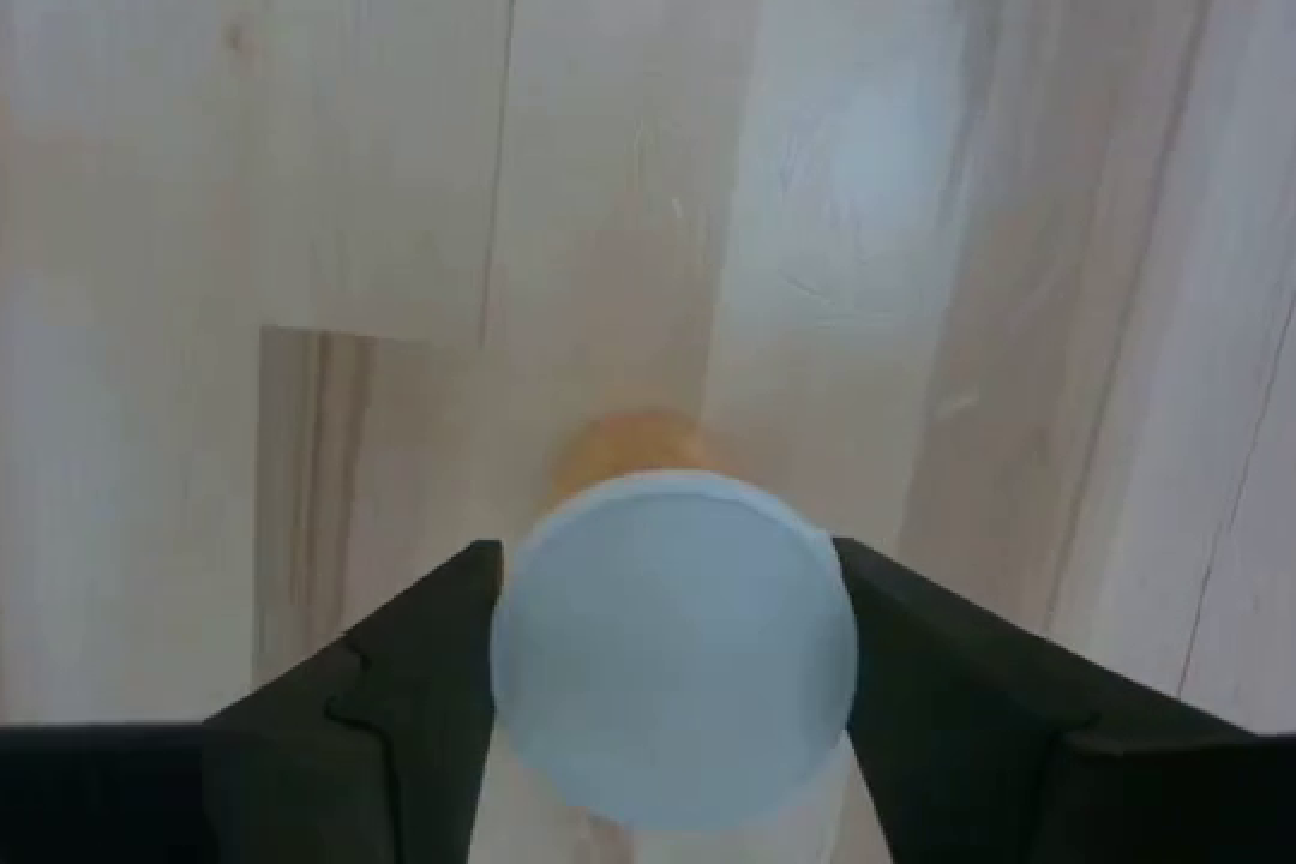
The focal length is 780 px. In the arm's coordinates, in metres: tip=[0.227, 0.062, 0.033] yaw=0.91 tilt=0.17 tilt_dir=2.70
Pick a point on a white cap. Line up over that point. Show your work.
White cap: pixel (673, 637)
Going straight down, the gripper lands at: (662, 568)
Error right in the picture ≈ 0.001 m
Error up in the picture ≈ -0.004 m
Picture right, in the arm's axes = (cos(yaw), sin(yaw)) = (cos(0.91), sin(0.91)) = (0.614, 0.790)
Picture up, in the arm's axes = (-sin(yaw), cos(yaw)) = (-0.790, 0.614)
Move = error right * picture right + error up * picture up = 0.001 * (0.614, 0.790) + (-0.004) * (-0.790, 0.614) = (0.004, -0.002) m
New position = tip + move = (0.227, 0.062) + (0.004, -0.002) = (0.231, 0.060) m
Length of the move = sqrt(0.004^2 + (-0.002)^2) = 0.004 m
Already lined up (within 0.02 m)? 0.004 < 0.02, so yes
